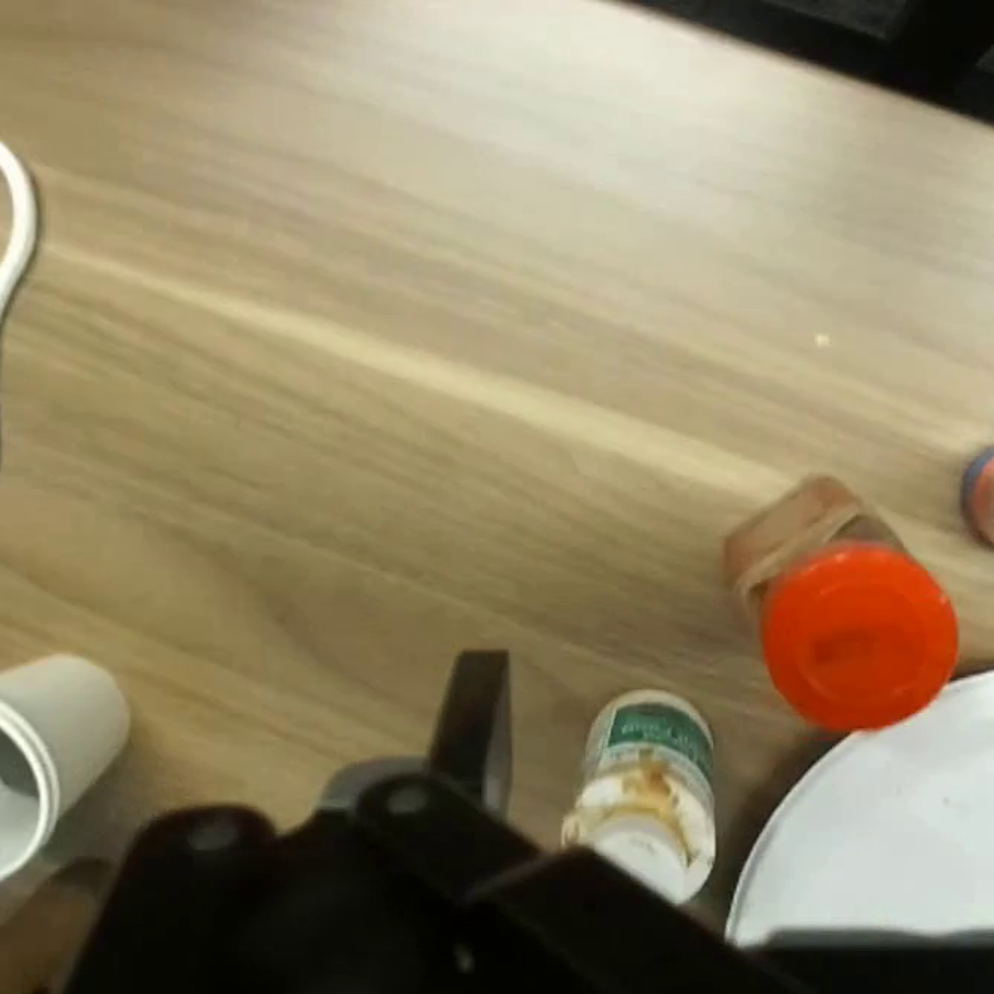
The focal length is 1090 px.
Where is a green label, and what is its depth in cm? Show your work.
Location: (657, 725)
Edges: (613, 717), (711, 752)
Apparent size = √((711 - 613)² + (752 - 717)²) = 104 px
Physical size ≈ 3.2 cm
Depth = focal length × physical size / apparent size = 1090 × 3.2 / 104 = 33.5 cm
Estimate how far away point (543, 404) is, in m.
0.35
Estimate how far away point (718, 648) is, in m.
0.36
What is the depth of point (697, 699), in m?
0.36
